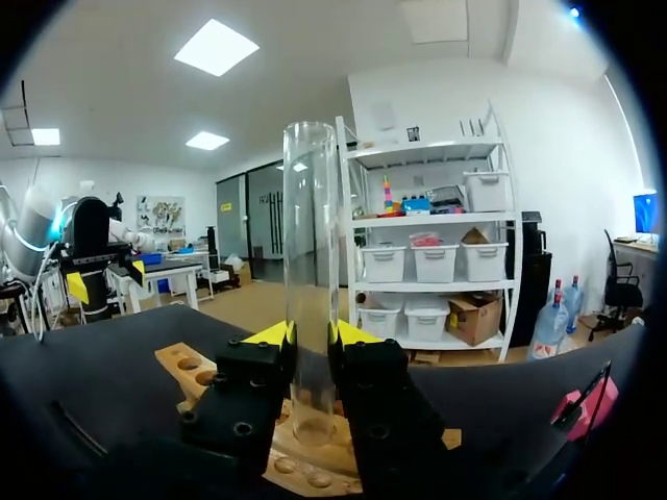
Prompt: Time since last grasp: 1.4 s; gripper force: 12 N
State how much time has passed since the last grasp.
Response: It has been 1.4 s since the last grasp.

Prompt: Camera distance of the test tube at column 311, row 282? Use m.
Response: The estimated depth of the test tube at column 311, row 282 from the camera is 0.10 metres.

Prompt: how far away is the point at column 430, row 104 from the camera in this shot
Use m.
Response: Relative to the camera, the point at column 430, row 104 sits at a depth of 1.48 metres.

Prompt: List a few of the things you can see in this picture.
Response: Glass tube, gripper, shelves, bins, water jugs, office chair

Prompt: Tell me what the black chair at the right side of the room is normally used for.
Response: It is used for sitting on, usually while working at a desk.

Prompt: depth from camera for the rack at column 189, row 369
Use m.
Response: From where the picture was taken, the rack at column 189, row 369 is about 0.13 metres away.

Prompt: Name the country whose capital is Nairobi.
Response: Kenya

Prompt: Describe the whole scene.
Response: A black gripper with yellow parts holds a clear glass tube above a dark table with a wooden holder on it. Behind it is a bright room with white walls, a white shelving unit full of bins and boxes, and large water bottles on the floor. A robot arm stands on the left, and a desk with a screen and a chair is on the right.

